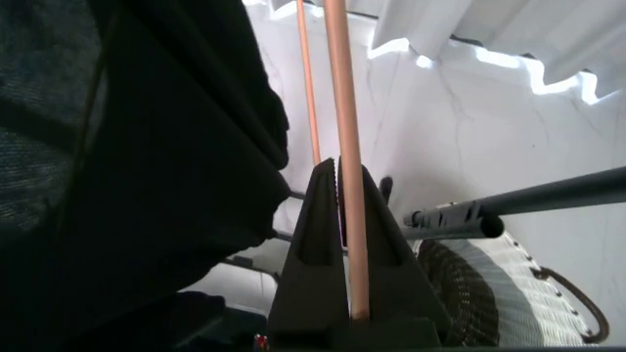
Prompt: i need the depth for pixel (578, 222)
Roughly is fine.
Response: 102 cm

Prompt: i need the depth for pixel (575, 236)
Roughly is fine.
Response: 102 cm

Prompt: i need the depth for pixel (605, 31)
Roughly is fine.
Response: 88 cm

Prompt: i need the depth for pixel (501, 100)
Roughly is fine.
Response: 110 cm

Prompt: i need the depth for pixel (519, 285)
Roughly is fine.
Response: 68 cm

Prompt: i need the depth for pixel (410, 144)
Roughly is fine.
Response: 108 cm

